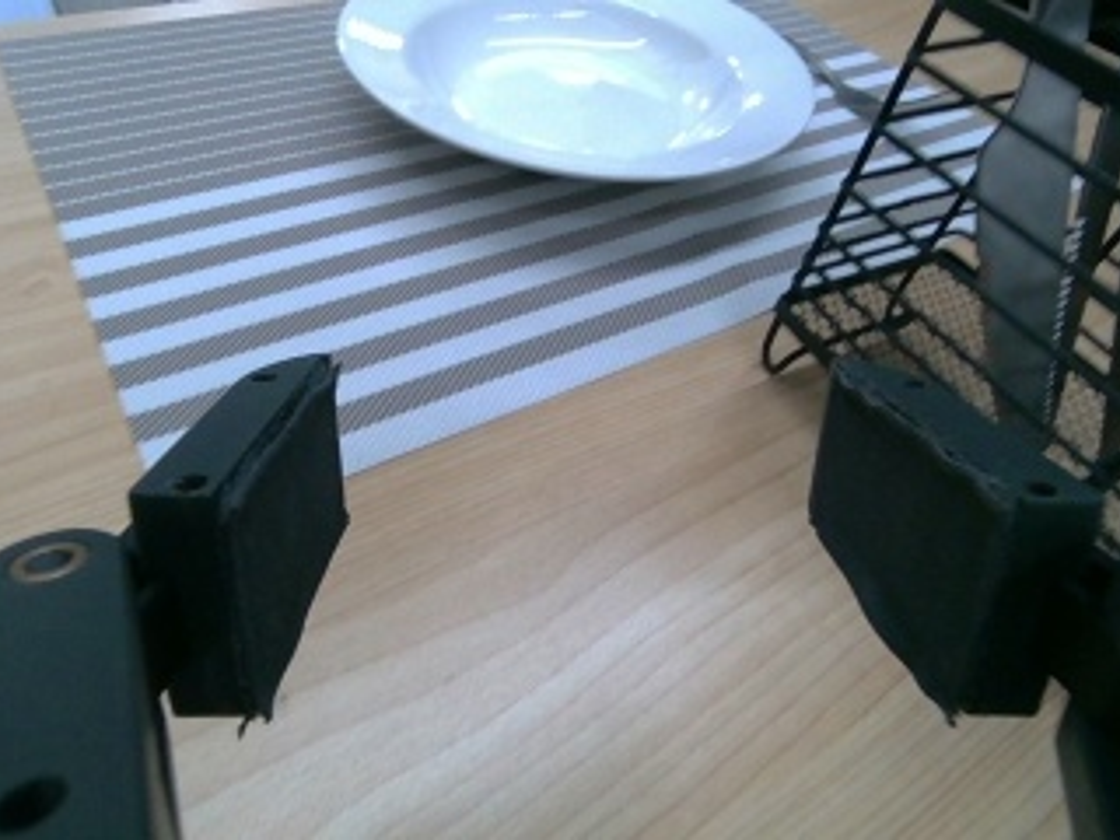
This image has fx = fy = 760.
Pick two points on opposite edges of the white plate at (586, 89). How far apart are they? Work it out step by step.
True span: about 18.8 cm
Edge pixels: (372, 91), (810, 91)
Span in the image = 810 - 372 = 438 px
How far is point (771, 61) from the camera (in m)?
0.352
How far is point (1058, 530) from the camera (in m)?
0.071
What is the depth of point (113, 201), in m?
0.285
